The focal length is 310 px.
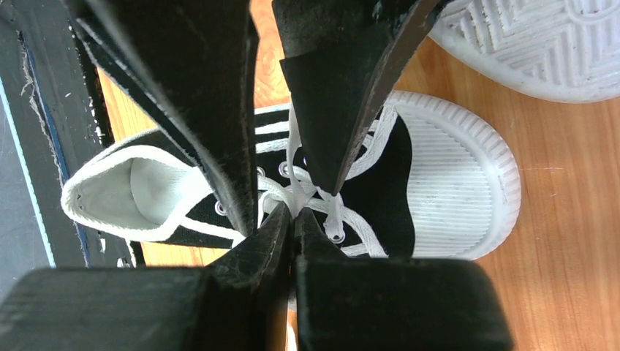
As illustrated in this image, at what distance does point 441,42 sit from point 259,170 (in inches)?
3.97

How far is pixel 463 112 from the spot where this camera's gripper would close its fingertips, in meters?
0.094

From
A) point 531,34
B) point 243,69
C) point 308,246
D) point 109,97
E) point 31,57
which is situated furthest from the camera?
point 31,57

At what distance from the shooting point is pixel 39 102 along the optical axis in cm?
30.6

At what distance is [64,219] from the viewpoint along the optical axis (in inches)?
12.47

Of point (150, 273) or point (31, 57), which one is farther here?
point (31, 57)

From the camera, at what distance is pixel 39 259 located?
34.3cm

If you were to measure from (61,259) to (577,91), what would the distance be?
0.438 meters

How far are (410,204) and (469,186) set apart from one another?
27 mm

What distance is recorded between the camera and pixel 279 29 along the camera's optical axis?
0.115m

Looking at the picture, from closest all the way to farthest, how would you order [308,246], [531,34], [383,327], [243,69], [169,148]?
1. [383,327]
2. [243,69]
3. [308,246]
4. [531,34]
5. [169,148]

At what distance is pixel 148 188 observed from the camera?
22.1cm

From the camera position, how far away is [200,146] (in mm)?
66

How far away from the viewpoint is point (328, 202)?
0.509 feet

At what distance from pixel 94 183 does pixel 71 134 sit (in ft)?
0.510

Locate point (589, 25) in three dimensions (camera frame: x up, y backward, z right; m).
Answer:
(0.057, -0.119, 0.108)

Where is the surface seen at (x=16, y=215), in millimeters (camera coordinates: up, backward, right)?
(-47, -348, -325)

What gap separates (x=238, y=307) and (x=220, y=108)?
3.6 centimetres

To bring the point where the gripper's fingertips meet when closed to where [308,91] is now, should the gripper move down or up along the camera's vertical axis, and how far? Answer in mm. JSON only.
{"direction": "up", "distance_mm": 47}

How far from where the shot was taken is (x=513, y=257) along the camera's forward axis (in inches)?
6.75

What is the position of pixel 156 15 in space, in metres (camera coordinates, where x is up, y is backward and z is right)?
(0.021, -0.041, -0.020)

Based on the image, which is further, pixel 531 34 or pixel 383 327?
pixel 531 34

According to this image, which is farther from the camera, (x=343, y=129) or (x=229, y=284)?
(x=343, y=129)

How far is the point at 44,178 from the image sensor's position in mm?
320

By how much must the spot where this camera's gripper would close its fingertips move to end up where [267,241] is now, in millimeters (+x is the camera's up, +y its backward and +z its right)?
(-3, 51, -6)

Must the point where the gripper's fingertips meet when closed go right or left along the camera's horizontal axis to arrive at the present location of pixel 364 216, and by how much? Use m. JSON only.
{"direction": "right", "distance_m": 0.034}

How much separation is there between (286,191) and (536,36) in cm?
11.9
